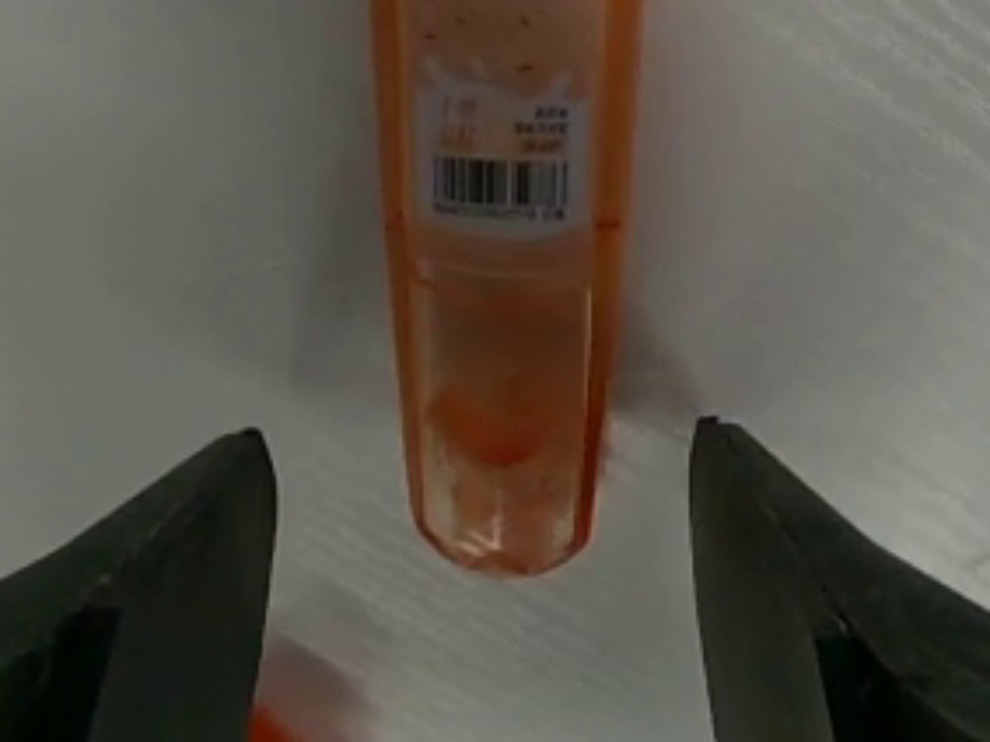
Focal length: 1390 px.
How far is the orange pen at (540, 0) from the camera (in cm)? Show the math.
Actual span ≈ 2.5 cm
Edge pixels: (372, 0), (641, 0)
Apparent span = 641 − 372 = 269 px
Distance from the camera = focal length × actual span / apparent span = 1390 × 2.5 / 269 = 12.9 cm
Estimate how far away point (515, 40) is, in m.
0.13
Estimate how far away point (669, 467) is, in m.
0.16
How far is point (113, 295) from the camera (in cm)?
16.0
